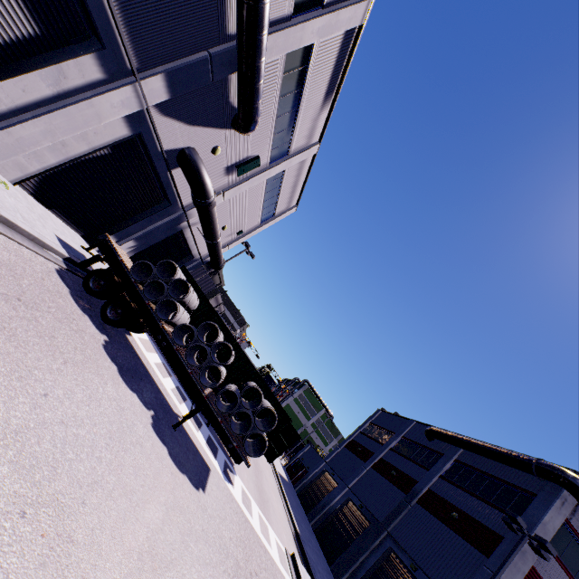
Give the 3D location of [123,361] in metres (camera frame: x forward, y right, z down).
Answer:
(9.62, -5.51, 2.39)

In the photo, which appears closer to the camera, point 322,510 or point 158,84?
point 158,84

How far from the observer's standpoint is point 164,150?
11.7 metres

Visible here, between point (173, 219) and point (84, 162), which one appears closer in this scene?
point (84, 162)

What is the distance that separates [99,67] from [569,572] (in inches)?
1187

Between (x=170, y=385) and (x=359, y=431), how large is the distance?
3249 cm

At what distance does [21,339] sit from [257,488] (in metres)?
15.9

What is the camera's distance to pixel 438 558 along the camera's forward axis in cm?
1744

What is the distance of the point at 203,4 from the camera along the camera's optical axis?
8.36 metres

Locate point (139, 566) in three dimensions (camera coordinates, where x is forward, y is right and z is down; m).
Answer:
(4.64, -2.40, 4.44)

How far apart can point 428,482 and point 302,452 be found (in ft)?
81.2

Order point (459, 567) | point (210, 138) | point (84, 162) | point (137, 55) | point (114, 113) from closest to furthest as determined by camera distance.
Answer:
1. point (137, 55)
2. point (114, 113)
3. point (84, 162)
4. point (210, 138)
5. point (459, 567)

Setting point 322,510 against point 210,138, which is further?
point 322,510

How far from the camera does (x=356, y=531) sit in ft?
78.4

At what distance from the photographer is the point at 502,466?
2020cm

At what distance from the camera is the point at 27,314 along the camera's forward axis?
613 cm

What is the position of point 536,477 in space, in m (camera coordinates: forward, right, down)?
(17.12, 14.64, 11.10)

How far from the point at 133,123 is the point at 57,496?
429 inches

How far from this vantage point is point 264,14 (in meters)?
8.45

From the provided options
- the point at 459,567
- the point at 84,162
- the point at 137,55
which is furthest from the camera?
the point at 459,567

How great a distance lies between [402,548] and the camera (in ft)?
63.9

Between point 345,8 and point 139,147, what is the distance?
967cm

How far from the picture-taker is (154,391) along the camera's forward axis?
34.8ft
